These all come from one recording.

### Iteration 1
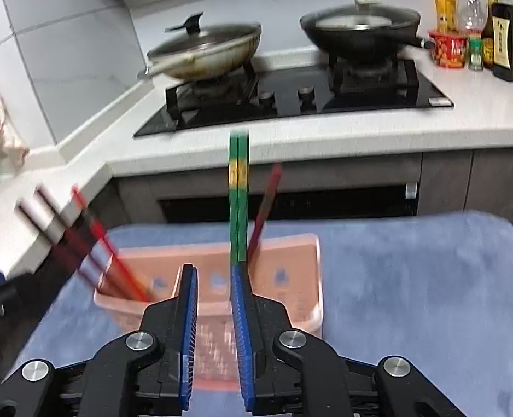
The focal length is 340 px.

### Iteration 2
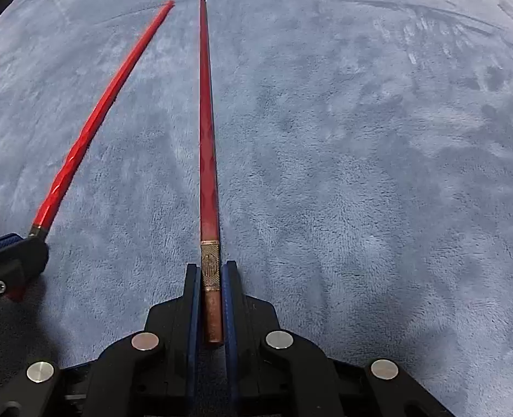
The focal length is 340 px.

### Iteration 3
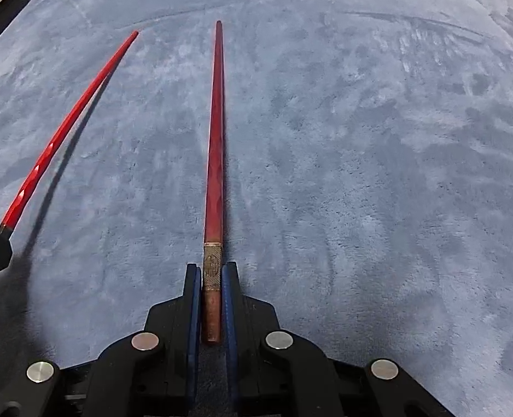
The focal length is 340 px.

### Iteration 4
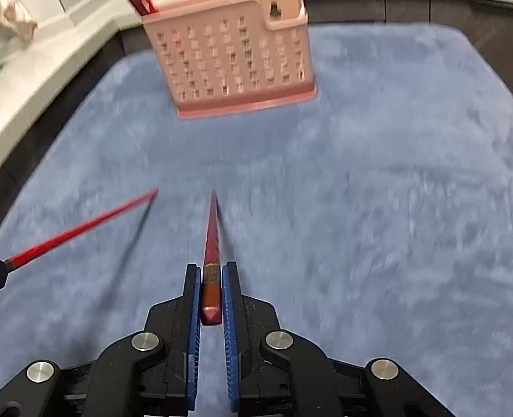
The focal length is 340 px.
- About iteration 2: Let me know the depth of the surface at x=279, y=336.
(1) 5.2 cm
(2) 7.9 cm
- 2
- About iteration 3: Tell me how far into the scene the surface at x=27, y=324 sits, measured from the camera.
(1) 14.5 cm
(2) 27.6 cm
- 1
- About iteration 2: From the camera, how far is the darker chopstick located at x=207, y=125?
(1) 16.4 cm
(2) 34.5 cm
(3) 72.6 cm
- 1
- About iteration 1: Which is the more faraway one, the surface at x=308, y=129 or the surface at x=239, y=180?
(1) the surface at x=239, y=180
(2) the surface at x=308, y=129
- 2
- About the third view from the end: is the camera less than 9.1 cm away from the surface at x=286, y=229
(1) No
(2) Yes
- 1
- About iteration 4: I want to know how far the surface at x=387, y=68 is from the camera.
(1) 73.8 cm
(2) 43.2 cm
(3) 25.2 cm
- 2
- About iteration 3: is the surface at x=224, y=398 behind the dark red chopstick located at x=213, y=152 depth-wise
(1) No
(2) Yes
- 1
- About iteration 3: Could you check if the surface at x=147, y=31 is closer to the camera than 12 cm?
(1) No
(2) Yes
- 1
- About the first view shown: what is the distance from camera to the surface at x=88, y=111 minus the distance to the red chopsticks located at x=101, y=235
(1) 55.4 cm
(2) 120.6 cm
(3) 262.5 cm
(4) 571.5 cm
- 1
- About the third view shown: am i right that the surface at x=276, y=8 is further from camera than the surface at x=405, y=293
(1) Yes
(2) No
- 1
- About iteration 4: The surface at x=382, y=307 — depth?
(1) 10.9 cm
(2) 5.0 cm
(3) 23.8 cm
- 3
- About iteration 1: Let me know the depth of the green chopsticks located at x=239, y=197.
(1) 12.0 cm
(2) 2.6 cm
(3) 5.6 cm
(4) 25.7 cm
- 4
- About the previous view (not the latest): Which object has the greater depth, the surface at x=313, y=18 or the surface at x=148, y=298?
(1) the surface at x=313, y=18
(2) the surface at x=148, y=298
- 1
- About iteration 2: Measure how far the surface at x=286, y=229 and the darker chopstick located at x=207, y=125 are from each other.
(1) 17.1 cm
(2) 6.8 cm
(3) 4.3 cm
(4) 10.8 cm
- 2
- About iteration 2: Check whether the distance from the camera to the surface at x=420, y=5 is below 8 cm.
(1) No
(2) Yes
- 1
